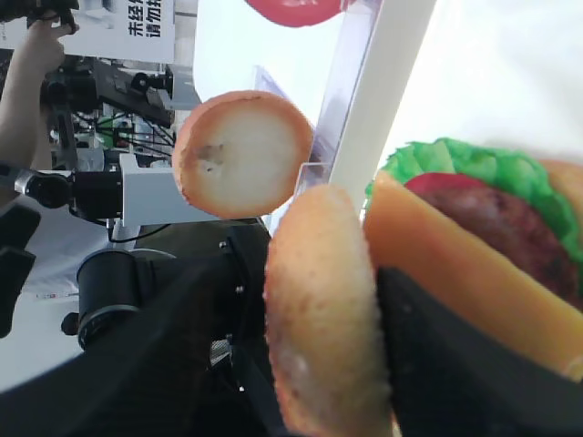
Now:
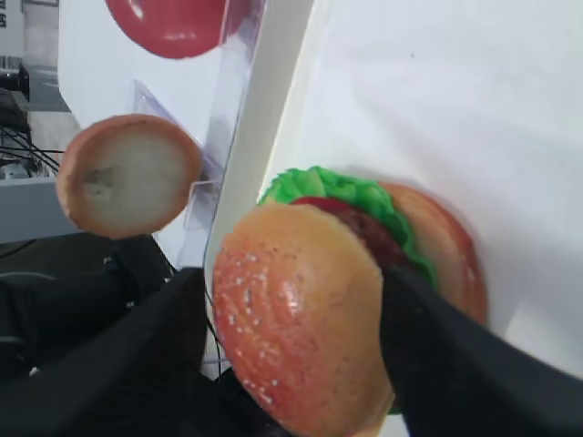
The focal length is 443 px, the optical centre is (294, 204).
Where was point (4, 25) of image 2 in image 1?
[158, 35]
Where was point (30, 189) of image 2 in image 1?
[165, 177]
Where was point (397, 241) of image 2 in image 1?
[554, 231]
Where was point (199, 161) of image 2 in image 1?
[310, 142]
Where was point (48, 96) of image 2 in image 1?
[187, 95]
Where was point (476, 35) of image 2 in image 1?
out of view
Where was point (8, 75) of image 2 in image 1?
[156, 75]
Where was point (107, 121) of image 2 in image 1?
[222, 96]
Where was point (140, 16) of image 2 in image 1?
out of view
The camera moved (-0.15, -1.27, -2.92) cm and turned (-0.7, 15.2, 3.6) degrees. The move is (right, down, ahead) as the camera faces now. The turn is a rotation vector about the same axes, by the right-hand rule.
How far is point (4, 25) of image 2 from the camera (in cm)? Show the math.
Same point in image 1: (158, 35)
Lens distortion: small
With the camera's turn undone = (158, 35) rotated by (0.7, -15.2, -3.6) degrees = (0, 20)
Parallax in y = 20 - 25 = -5 px, too small to triangulate
Estimated depth ≈ 220.6 cm
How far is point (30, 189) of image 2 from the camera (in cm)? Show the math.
Same point in image 1: (165, 177)
Lens distortion: small
With the camera's turn undone = (165, 177) rotated by (0.7, -15.2, -3.6) degrees = (21, 181)
Parallax in x = 21 - 30 = -9 px, too small to triangulate
Estimated depth ≈ 84.5 cm
